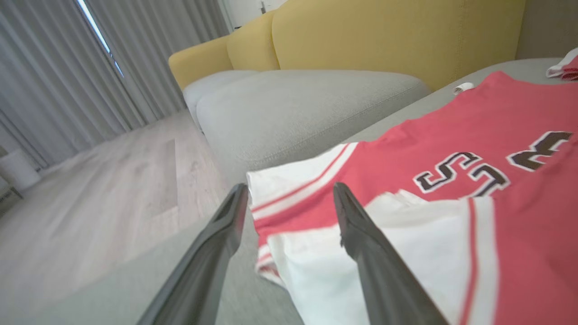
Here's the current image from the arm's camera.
What's the z-distance of pixel (x=365, y=43) from the camera? Report lengths in cm.
Answer: approx. 73.6 centimetres
Estimate depth: pixel (x=493, y=157). Report lengths in cm.
Answer: approx. 18.8 centimetres
Tell me how far it is between pixel (x=92, y=201) and pixel (x=116, y=288). Report lengths in cm.
Answer: approx. 155.3 centimetres
Measure pixel (x=305, y=220) to pixel (x=365, y=43), straight line. Report lengths in cm.
Answer: approx. 75.9 centimetres
Length of the straight line joining pixel (x=493, y=157) and pixel (x=268, y=132)? Report lengths in cm.
Answer: approx. 38.2 centimetres
What's the depth to pixel (x=116, y=288)? Report lengths in cm.
Answer: approx. 21.2 centimetres
